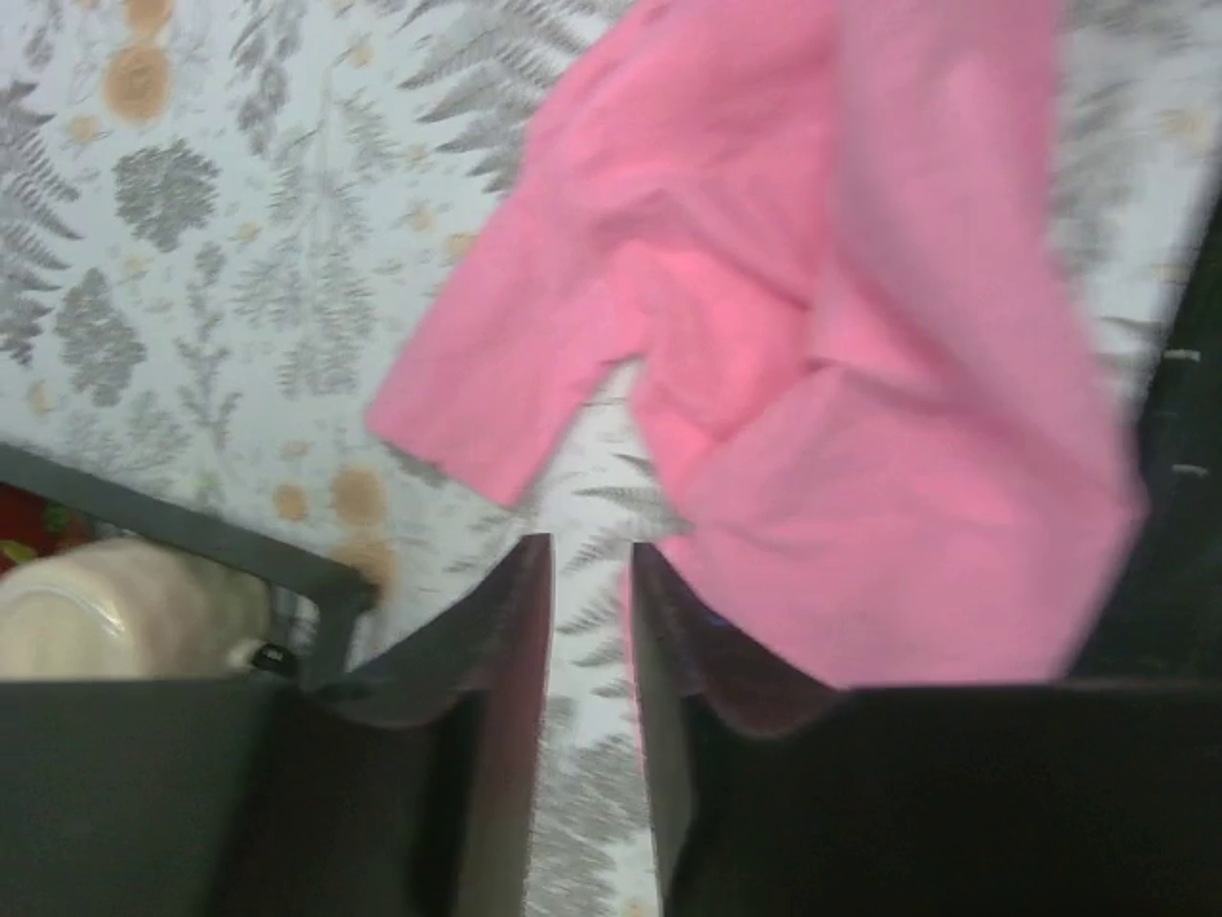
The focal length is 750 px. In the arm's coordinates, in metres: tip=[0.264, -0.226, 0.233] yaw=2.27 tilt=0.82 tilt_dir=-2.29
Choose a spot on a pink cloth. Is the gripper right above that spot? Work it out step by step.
Pink cloth: pixel (778, 199)
Going straight down, the gripper lands at: (663, 470)
Offset right in the image ≈ 0.051 m
Offset up in the image ≈ 0.127 m
Image right, in the arm's axes = (cos(yaw), sin(yaw)) = (cos(2.27), sin(2.27)) = (-0.644, 0.765)
Image up, in the arm's axes = (-sin(yaw), cos(yaw)) = (-0.765, -0.644)
Move = offset right × image right + offset up × image up = 0.051 × (-0.644, 0.765) + 0.127 × (-0.765, -0.644) = (-0.130, -0.043) m
Goal = tip + move = (0.264, -0.226) + (-0.130, -0.043) = (0.134, -0.269) m
Length of the move = √((-0.130)² + (-0.043)²) = 0.137 m
Lined up (within 0.02 m)? 0.137 ≥ 0.02, so no
